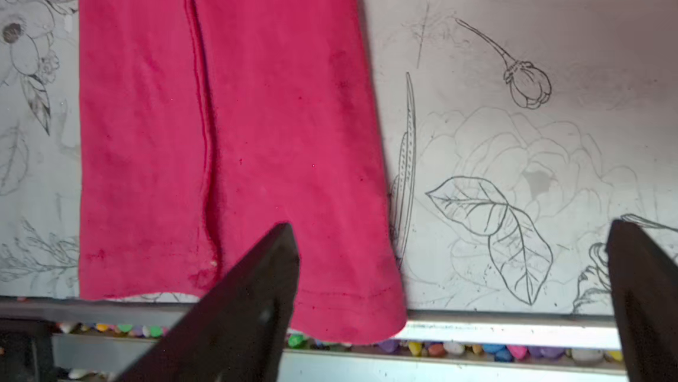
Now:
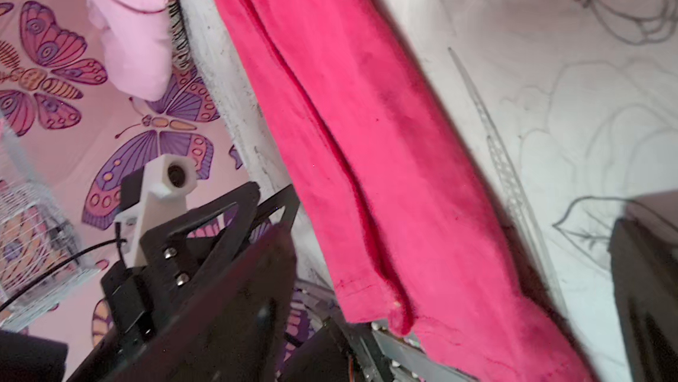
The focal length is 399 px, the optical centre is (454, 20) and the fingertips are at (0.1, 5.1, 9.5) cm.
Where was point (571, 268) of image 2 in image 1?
[425, 221]
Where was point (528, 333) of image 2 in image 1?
[383, 260]
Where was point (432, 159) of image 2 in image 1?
[358, 137]
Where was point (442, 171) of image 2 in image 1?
[363, 146]
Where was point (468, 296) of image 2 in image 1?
[322, 246]
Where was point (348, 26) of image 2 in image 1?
[335, 26]
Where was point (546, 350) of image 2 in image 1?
[391, 274]
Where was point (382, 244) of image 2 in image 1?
[216, 208]
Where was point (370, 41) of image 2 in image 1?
[350, 44]
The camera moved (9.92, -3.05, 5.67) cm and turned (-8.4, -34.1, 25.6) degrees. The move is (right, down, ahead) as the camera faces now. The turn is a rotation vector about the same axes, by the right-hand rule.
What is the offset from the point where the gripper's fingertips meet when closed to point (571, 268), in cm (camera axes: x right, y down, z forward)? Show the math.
Same point in image 1: (425, 221)
Lens distortion: small
Without the rotation = (425, 221) rotated by (8.4, 34.1, -25.6) degrees = (767, 120)
Shift in x = 767 − 571 = 196 px
Pixels from centre = 767 − 454 = 313 px
Depth = (focal length × move right − pixels from centre × move ahead) / shift = (399 × 9.92 − 313 × 5.67) / 196 = (3958.08 − 1774.71) / 196 = 2183.37 / 196 = 11.1 cm
Right of the camera ≈ 3.3 cm
Down from the camera ≈ 6.4 cm
Offset = (right, down, depth) − fingertips = (3.3, 6.4, 11.1) − (0.1, 5.1, 9.5) = (3.2, 1.3, 1.6) cm
Between the fingers? no
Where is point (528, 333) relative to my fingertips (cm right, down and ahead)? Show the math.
Same point in image 1: (383, 260)
Lens distortion: small
Without the rotation = (383, 260) rotated by (8.4, 34.1, -25.6) degrees = (732, 168)
Shift in x = 732 − 528 = 204 px
Pixels from centre = 732 − 454 = 278 px
Depth = (focal length × move right − pixels from centre × move ahead) / shift = (399 × 9.92 − 278 × 5.67) / 204 = (3958.08 − 1576.26) / 204 = 2381.82 / 204 = 11.7 cm
Right of the camera ≈ 2.2 cm
Down from the camera ≈ 8.6 cm
Offset = (right, down, depth) − fingertips = (2.2, 8.6, 11.7) − (0.1, 5.1, 9.5) = (2.1, 3.5, 2.2) cm
Between the fingers? no
